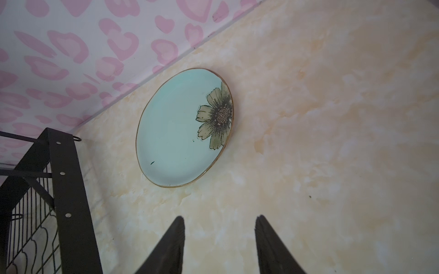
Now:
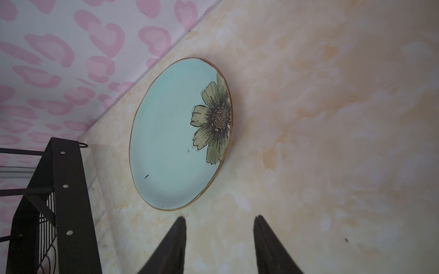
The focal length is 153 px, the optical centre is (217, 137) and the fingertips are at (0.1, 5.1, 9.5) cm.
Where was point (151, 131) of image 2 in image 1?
[157, 125]
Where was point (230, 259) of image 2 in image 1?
[227, 223]
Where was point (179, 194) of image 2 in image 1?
[184, 174]
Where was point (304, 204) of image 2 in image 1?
[283, 176]
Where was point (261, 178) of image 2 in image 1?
[253, 159]
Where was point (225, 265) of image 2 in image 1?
[222, 229]
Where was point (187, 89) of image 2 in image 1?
[194, 92]
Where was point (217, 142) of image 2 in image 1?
[219, 133]
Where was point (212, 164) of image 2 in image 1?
[215, 149]
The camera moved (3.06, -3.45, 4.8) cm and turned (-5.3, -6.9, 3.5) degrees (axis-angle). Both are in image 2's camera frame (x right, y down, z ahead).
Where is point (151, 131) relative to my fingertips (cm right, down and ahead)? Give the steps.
Match in image 1: (157, 125)
Lens distortion: small
Corrected for the turn = (157, 125) rotated by (5.3, 6.9, -3.5) degrees = (176, 114)
Shift in x = 176 - 151 = 25 px
Pixels from centre = 176 - 217 = -41 px
Depth = (focal length · move right - pixels from centre · move ahead) / shift = (153 · 3.06 - (-41) · 4.8) / 25 = (468.18 - (-196.8)) / 25 = 664.98 / 25 = 26.6 cm
Right of the camera = (x - centre x) · depth / focal length = (151 - 217) · 26.6 / 153 = -11.5 cm
Down from the camera = (y - centre y) · depth / focal length = (131 - 137) · 26.6 / 153 = -1.0 cm
Offset = (right, down, depth) - fingertips = (-11.5, -1.0, 26.6) - (0.1, 5.1, 9.5) = (-11.6, -6.1, 17.1) cm
Would closing now pinch that exact spot? no
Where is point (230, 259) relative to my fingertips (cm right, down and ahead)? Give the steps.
Match in image 1: (227, 223)
Lens distortion: small
Corrected for the turn = (227, 223) rotated by (5.3, 6.9, -3.5) degrees = (250, 205)
Shift in y = 205 - 259 = -54 px
Pixels from centre = 205 - 137 = 68 px
Depth = (focal length · move down - pixels from centre · move ahead) / shift = (153 · (-3.45) - 68 · 4.8) / (-54) = (-527.85 - 326.4) / (-54) = -854.25 / (-54) = 15.8 cm
Right of the camera ≈ 1.3 cm
Down from the camera ≈ 11.7 cm
Offset = (right, down, depth) - fingertips = (1.3, 11.7, 15.8) - (0.1, 5.1, 9.5) = (1.2, 6.6, 6.3) cm
Would closing now pinch that exact spot? no
